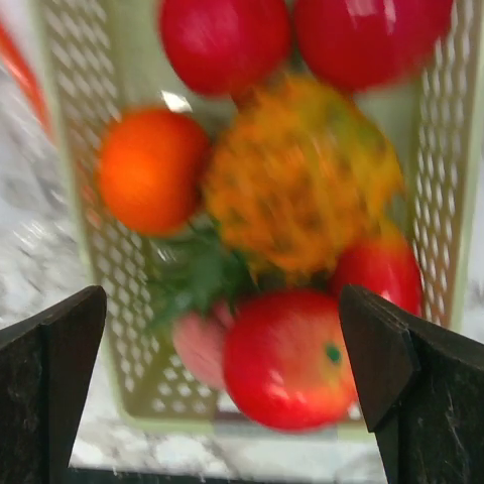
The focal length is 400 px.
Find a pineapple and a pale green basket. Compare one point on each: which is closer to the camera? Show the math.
Pineapple: pixel (304, 175), depth: about 18.3 cm
Pale green basket: pixel (104, 63), depth: about 24.2 cm
Compare the depths: 18.3 < 24.2
Answer: pineapple
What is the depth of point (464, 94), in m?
0.188
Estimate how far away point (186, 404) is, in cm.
27.5
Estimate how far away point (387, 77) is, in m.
0.198
